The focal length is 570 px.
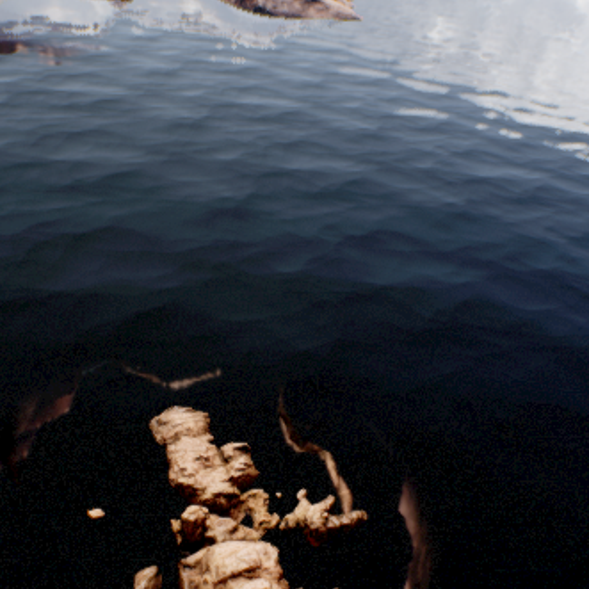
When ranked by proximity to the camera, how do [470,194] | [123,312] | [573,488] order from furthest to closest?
[470,194] > [123,312] > [573,488]

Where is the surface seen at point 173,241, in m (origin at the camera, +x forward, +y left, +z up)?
(38.94, 8.18, 3.35)

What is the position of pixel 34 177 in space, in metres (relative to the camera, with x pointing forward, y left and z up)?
(44.17, 19.66, 8.57)

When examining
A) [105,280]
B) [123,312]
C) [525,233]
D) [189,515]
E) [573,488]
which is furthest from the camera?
[525,233]

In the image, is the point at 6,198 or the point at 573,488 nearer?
the point at 573,488

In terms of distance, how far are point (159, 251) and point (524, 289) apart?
2494 cm

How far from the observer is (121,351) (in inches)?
1102

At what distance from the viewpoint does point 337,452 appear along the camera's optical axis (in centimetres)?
2433

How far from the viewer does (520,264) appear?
44.5 m

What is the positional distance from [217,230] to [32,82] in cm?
3706

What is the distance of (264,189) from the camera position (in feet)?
161

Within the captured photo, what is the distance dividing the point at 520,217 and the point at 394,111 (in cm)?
3079

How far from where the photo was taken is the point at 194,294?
33644 mm

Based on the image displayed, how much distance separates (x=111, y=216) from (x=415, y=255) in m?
21.8

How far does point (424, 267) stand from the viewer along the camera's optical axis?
136ft

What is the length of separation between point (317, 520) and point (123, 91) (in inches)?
2342

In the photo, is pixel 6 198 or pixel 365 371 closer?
pixel 365 371

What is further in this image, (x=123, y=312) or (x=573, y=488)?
(x=123, y=312)

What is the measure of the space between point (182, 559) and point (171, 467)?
178 inches

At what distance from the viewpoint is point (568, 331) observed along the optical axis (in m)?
36.9

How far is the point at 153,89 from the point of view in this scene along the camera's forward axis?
2741 inches

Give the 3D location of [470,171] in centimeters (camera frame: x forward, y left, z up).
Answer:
(6169, -1745, 1172)

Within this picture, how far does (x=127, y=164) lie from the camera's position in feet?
161
